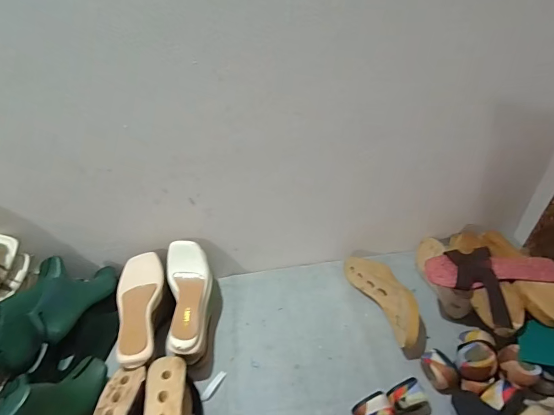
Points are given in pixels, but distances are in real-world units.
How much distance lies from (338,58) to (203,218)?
409 mm

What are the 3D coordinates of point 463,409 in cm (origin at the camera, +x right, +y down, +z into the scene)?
(30.9, 33.6, 60.1)

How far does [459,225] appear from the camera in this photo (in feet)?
2.856

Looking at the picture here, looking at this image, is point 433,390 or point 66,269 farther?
point 66,269

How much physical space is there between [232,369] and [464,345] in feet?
1.402

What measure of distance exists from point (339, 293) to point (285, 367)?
21.1cm

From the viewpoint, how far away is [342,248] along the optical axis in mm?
875

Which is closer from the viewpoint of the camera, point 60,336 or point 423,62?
point 60,336

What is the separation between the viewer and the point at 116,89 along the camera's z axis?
22.22 inches

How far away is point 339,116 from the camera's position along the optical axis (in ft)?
2.286

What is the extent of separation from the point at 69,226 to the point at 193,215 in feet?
0.860

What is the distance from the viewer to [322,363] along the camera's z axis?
0.679 meters

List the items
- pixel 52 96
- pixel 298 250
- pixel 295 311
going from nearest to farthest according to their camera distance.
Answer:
1. pixel 52 96
2. pixel 295 311
3. pixel 298 250

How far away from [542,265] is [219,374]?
643mm

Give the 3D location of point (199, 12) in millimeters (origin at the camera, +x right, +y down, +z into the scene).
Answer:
(-114, -285, 518)

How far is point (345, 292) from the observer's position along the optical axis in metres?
0.808

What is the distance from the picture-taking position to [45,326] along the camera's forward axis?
592mm

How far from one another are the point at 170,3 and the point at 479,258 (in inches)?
27.30

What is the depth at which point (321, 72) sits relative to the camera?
63.2cm

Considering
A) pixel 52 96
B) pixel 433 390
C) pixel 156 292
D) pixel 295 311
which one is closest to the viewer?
pixel 52 96

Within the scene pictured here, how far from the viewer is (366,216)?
83.7cm

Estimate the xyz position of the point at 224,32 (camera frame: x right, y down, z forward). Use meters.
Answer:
(-0.079, -0.263, 0.536)
